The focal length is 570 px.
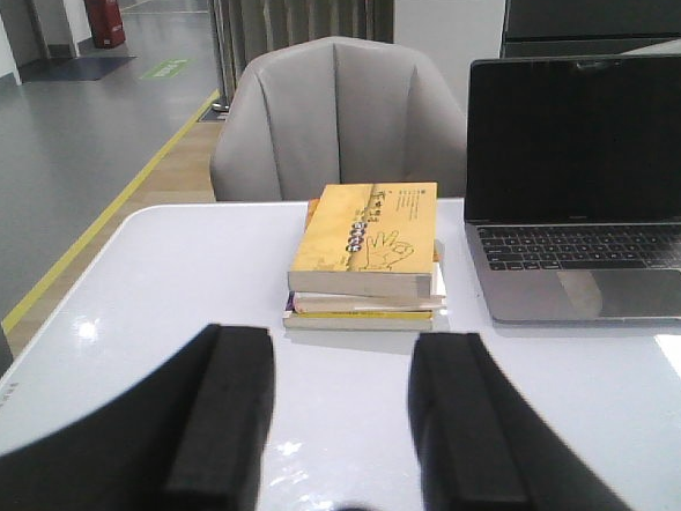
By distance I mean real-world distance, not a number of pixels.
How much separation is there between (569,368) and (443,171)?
1.819 ft

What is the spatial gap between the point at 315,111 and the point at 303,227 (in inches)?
14.56

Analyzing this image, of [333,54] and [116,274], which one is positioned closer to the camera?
[116,274]

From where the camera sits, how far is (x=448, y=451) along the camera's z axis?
82 mm

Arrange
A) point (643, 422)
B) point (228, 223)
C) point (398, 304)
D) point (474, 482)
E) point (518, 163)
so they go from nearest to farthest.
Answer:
point (474, 482), point (643, 422), point (398, 304), point (518, 163), point (228, 223)

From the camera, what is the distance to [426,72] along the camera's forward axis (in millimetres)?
1046

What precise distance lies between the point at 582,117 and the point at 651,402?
14.37 inches

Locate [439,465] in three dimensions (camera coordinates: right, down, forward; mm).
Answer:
(15, 31, 85)

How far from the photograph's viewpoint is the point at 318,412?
49.7cm

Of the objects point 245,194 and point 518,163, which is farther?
point 245,194

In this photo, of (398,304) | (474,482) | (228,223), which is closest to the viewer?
(474,482)

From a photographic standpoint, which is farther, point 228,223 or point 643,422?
point 228,223

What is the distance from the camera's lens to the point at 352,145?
1.093m

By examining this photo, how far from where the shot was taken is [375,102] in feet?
3.458

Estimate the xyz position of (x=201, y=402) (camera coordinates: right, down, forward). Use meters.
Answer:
(-0.022, 0.023, 0.091)

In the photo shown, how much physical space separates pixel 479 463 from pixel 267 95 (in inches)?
40.64

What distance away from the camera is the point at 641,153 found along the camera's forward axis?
0.711 meters

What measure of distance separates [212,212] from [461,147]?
45.1 cm

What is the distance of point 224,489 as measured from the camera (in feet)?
0.248

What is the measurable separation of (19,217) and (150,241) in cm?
225.8

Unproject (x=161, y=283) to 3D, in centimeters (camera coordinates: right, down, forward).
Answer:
(-21.3, 3.3, 68.1)

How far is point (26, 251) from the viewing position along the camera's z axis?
7.821 ft

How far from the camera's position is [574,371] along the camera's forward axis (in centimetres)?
52.4
